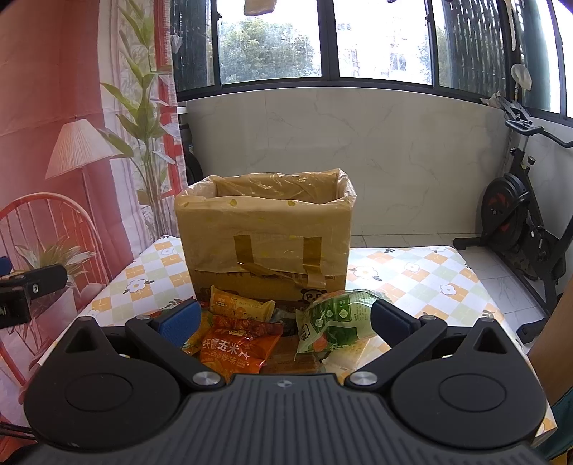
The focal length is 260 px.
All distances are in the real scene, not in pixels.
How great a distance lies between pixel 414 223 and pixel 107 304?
182.6cm

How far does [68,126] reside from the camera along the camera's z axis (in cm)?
44.6

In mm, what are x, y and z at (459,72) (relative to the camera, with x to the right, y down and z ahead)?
(1271, -1188, 1353)

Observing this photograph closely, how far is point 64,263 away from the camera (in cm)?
48.2

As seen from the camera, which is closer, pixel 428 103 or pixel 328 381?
pixel 328 381

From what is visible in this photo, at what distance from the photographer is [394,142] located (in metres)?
1.509

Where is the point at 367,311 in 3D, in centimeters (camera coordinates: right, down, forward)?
(11.0, 10.0, 33.3)

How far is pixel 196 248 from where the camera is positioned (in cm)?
45.9

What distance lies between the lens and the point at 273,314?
0.456 meters

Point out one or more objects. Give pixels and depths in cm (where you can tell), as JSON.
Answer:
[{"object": "exercise bike", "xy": [519, 211]}, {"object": "lined box", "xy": [264, 228], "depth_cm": 41.8}, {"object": "table", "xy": [422, 275], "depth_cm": 57.5}]

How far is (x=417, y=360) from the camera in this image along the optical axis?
0.064 m

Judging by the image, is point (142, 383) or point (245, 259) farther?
point (245, 259)

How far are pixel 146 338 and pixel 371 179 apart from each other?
1.718 metres

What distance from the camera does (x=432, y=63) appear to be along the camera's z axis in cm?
134.2

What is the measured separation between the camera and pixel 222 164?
1.659m

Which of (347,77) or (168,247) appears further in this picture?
(347,77)

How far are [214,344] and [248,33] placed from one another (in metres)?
1.839

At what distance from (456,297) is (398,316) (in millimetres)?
518
